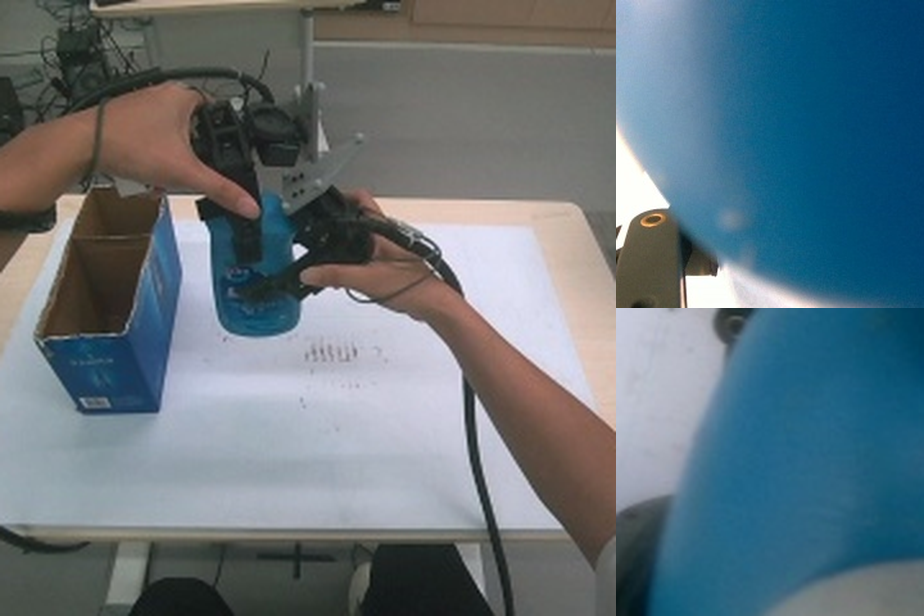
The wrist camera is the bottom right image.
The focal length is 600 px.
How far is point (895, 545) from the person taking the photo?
0.067 meters

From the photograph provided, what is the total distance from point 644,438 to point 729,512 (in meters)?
0.306

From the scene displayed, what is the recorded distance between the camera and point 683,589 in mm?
78

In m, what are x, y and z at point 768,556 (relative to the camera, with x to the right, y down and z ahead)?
(0.000, 0.012, 0.072)

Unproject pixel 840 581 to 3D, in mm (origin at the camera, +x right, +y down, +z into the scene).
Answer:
(8, 13, 66)

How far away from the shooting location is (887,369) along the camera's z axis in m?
0.070

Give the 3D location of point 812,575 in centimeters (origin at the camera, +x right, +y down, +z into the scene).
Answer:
(0.5, 1.3, 6.9)

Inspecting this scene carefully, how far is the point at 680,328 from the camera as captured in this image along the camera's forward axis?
0.356 meters

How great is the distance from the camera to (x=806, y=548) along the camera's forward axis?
0.228 feet

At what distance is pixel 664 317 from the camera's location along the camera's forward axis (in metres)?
0.356

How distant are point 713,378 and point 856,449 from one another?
0.977 feet

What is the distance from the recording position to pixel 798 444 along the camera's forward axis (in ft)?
0.236

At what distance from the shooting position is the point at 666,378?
363 mm

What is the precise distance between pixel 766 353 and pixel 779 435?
1.2 cm

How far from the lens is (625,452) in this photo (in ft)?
1.232

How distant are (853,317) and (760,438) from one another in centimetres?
1.8
